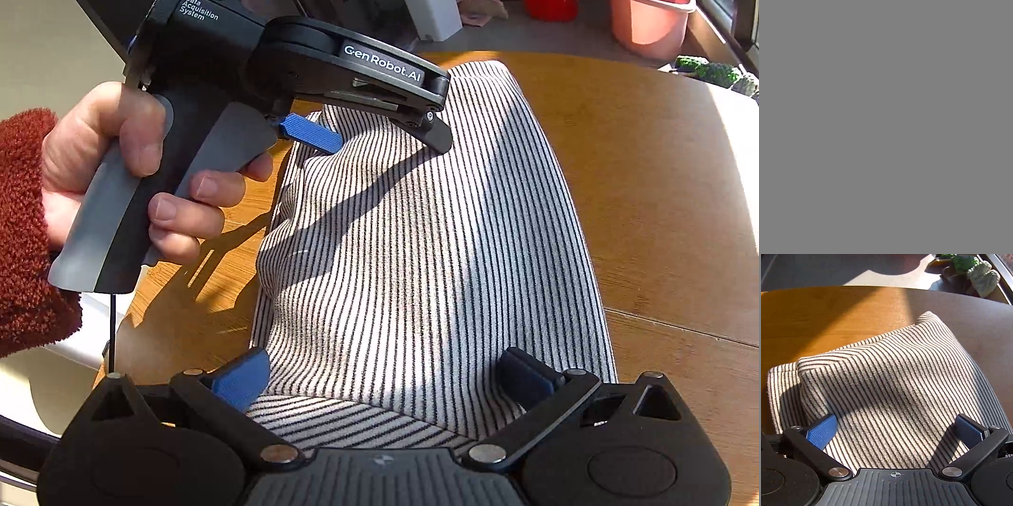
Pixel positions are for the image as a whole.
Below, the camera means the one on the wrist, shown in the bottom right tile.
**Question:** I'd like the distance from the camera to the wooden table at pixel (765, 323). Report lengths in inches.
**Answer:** 8 in.

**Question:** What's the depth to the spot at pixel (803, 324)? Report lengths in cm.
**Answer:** 20 cm.

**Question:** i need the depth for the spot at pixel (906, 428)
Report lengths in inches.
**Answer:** 6 in.

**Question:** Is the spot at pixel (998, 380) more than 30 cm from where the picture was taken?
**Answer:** Nope.

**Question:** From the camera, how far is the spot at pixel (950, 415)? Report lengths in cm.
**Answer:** 16 cm.

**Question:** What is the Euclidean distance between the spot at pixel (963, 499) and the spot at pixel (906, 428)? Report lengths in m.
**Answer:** 0.10 m.

